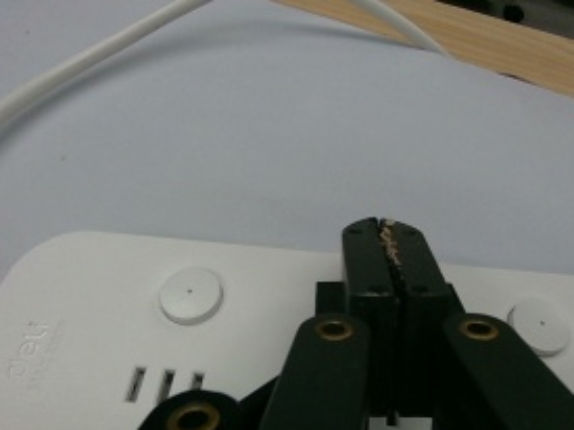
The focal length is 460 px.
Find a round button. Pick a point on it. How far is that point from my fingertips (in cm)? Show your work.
Where the fingertips would meet: at (375, 276), depth: about 11.2 cm
Round button: at (190, 295), depth: about 10.8 cm
Ahead = object depth - fingertip depth = 10.8 - 11.2 = -0.4 cm
Right of the fingertips: about -4.4 cm
Down from the fingertips: about 0.4 cm
Straight-line distance = sqrt(ahead^2 + right^2 + down^2) = sqrt((-0.4)^2 + (-4.4)^2 + 0.4^2) = 4.4 cm
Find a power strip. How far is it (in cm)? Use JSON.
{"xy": [130, 318], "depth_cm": 10.6}
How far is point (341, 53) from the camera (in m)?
0.23
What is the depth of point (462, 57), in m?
0.27
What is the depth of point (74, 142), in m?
0.18
